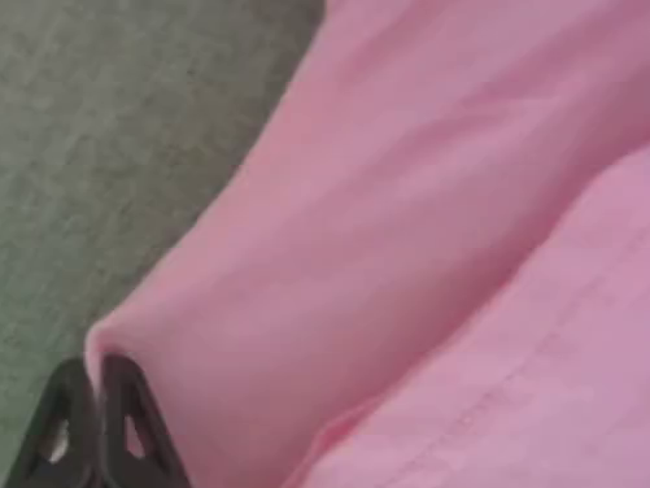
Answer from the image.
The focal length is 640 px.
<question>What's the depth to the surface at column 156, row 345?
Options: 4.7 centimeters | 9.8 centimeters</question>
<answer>9.8 centimeters</answer>
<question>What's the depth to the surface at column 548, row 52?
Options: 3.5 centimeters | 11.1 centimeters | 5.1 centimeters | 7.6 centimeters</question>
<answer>11.1 centimeters</answer>
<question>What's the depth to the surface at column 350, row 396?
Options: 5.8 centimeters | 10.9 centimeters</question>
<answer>10.9 centimeters</answer>
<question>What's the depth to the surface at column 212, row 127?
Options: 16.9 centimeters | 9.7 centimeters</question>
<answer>9.7 centimeters</answer>
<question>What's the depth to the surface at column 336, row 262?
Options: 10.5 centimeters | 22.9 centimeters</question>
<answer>10.5 centimeters</answer>
